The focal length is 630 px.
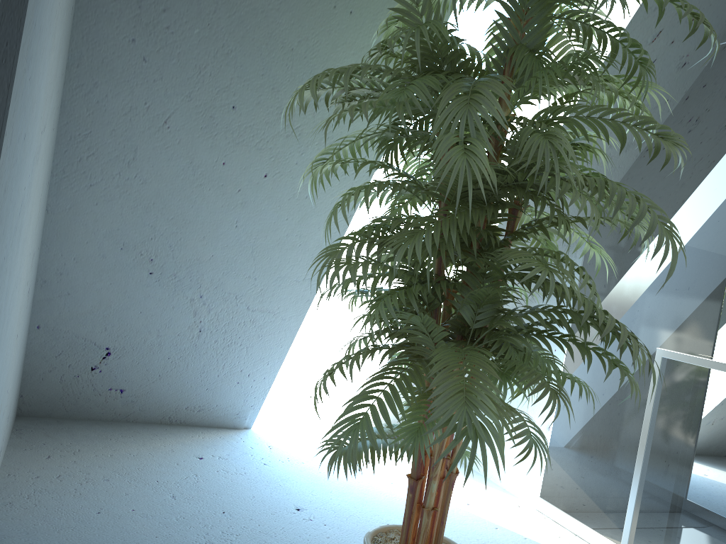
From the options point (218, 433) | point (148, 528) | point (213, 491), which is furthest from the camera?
point (218, 433)

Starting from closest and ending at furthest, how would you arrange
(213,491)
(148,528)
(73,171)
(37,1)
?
1. (37,1)
2. (148,528)
3. (73,171)
4. (213,491)

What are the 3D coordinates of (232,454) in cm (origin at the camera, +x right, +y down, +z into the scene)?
(-60, 85, 291)

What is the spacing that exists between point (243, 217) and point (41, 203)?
2.43 feet

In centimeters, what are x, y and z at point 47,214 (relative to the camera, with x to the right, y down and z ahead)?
(-113, -21, 226)

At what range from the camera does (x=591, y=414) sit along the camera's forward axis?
8.89 ft

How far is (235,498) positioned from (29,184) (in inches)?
58.6

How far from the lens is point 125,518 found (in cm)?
208

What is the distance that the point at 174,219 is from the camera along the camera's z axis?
2399 mm

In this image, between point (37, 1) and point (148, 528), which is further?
point (148, 528)

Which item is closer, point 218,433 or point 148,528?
point 148,528

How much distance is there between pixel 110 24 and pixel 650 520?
8.35ft

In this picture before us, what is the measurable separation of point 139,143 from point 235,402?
1.52 m

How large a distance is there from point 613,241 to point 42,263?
2348 millimetres

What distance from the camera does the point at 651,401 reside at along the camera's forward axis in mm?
2300

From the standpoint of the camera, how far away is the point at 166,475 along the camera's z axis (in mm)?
2511

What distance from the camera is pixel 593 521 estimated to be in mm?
2610

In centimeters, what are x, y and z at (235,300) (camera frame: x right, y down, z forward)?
(-56, 13, 274)

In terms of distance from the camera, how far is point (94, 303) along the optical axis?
2.58 meters

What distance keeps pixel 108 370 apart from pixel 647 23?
264cm

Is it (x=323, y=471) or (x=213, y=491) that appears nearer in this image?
(x=213, y=491)

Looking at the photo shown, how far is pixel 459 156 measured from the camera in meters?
1.24

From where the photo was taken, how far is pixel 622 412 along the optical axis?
8.41ft
